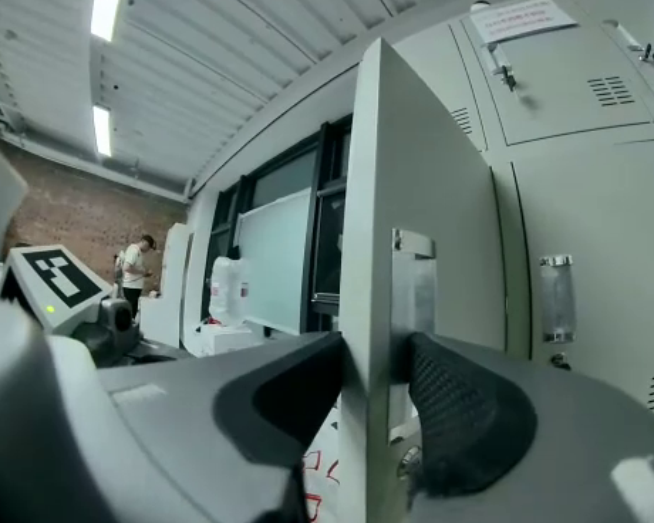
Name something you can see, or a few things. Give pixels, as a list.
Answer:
- open locker door [408,181]
- metal handle plate [417,282]
- closed doors [614,239]

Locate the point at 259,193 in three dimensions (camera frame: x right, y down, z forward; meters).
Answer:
(-0.902, -0.853, 2.736)

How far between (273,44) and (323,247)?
1650mm

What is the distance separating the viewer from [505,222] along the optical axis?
221 millimetres

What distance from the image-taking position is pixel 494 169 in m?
0.231

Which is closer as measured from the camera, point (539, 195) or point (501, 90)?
point (539, 195)

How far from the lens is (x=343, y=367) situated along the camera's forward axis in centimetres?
10.5

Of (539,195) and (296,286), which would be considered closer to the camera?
(539,195)

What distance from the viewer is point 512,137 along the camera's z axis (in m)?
0.208

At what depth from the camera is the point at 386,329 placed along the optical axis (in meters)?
0.101

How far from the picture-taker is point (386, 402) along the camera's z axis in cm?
10.0

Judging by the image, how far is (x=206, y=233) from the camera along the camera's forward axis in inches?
135.12

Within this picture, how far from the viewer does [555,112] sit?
15.4 cm

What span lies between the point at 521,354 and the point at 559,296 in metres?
0.089

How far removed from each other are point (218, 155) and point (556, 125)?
355.7cm

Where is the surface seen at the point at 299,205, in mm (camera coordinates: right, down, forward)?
(-258, -497, 1908)

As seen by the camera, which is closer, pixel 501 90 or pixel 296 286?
pixel 501 90

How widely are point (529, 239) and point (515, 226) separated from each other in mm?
26
